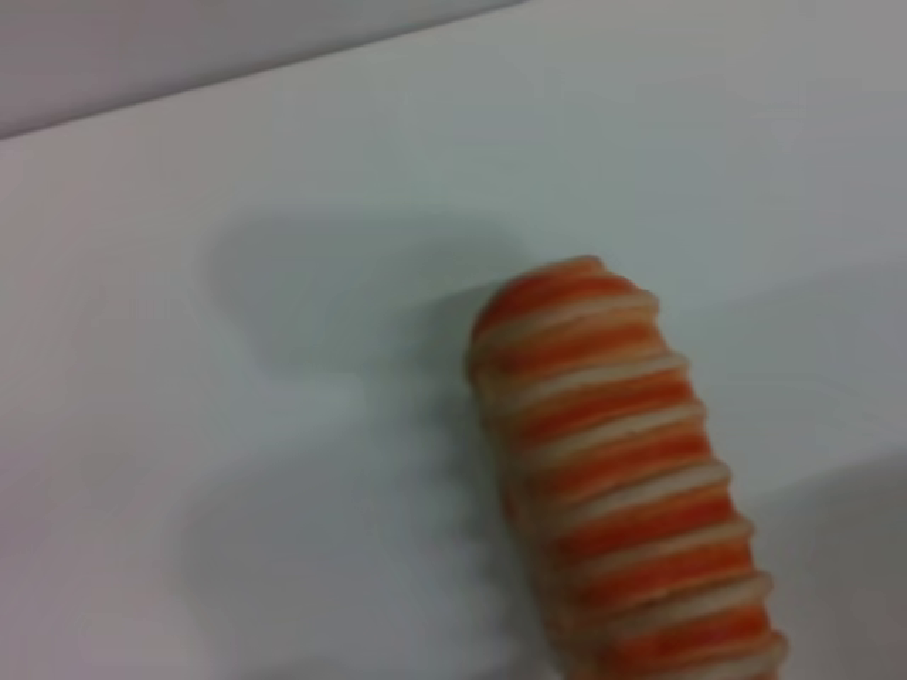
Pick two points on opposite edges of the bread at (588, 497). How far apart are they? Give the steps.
Physical size ≈ 5.8 cm
Edge pixels: (511, 524), (715, 455)
Size in the image = sqrt((715 - 511)^2 + (524 - 455)^2) = 215 px
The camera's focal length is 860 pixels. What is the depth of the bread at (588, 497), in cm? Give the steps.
Depth = focal length * physical size / size in the image = 860 * 5.8 / 215 = 23.2 cm
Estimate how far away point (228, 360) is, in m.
0.28
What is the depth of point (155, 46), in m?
0.29
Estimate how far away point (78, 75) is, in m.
0.29
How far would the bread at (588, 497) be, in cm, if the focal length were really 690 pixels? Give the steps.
Depth = focal length * physical size / size in the image = 690 * 5.8 / 215 = 18.6 cm
